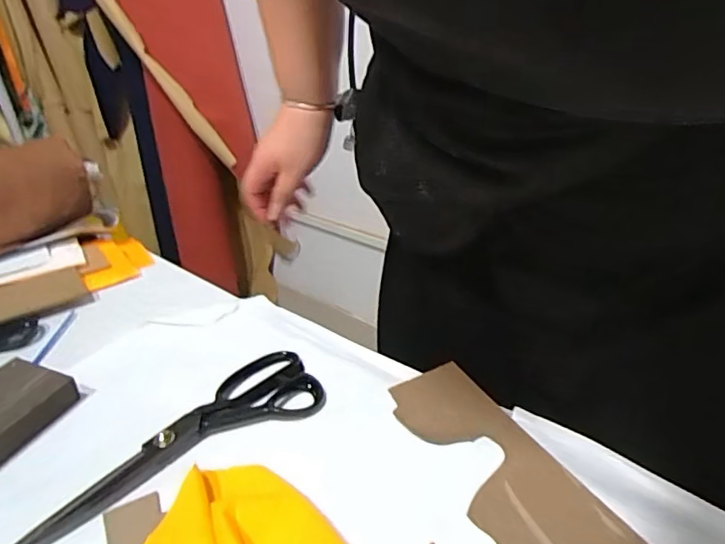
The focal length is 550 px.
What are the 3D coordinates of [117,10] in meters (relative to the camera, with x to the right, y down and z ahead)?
(-0.596, -0.634, 1.345)

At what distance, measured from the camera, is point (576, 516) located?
353mm

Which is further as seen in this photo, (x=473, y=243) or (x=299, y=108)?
(x=299, y=108)

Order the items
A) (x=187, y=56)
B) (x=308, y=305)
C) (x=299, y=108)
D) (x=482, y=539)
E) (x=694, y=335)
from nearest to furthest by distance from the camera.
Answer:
1. (x=482, y=539)
2. (x=694, y=335)
3. (x=299, y=108)
4. (x=187, y=56)
5. (x=308, y=305)

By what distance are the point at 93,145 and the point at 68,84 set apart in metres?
0.19

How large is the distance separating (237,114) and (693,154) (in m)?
1.42

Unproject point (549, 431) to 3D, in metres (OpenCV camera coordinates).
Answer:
(0.141, 0.121, 0.408)

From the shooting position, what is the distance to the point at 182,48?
1.44 meters

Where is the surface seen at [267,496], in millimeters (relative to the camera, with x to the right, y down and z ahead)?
(-65, 154, 365)

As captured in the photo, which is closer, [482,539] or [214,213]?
[482,539]

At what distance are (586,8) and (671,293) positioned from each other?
216 millimetres

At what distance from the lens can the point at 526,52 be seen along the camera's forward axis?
243 millimetres

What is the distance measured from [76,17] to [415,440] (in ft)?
5.37

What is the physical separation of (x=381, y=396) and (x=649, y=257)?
22.9 centimetres

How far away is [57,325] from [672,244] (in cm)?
57.9

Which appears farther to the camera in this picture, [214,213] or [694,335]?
[214,213]

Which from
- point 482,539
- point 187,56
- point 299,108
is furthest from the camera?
point 187,56

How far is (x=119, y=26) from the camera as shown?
1.36m

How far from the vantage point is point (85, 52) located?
1.60 m

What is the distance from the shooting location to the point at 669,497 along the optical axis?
1.167ft

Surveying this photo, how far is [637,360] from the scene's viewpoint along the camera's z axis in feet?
1.30

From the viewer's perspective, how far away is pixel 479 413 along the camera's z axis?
0.43 m

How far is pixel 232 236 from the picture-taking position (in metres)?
1.84
